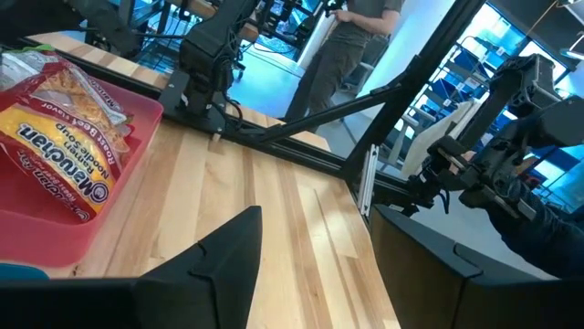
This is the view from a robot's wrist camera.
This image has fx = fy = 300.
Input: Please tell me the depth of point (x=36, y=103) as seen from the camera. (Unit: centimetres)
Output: Around 27.3 cm
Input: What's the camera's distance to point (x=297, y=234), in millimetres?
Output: Around 459 mm
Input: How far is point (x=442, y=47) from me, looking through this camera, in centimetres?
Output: Around 53.4 cm
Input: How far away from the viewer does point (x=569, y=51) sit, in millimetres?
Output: Around 3838 mm
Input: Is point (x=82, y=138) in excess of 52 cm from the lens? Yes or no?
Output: No
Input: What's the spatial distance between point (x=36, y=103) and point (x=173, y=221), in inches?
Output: Around 7.2 in
